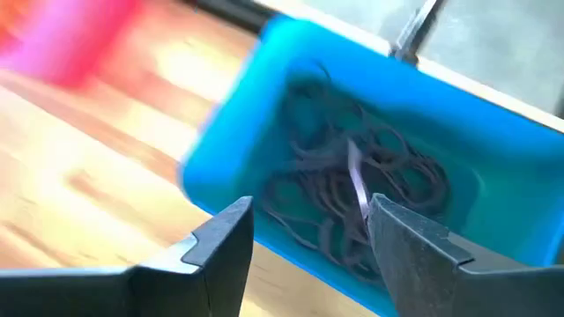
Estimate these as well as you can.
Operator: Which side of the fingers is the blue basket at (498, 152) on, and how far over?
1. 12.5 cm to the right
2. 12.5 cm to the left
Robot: 1. 12.5 cm to the right
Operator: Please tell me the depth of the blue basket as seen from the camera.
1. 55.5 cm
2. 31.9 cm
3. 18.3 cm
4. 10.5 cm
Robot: 3. 18.3 cm
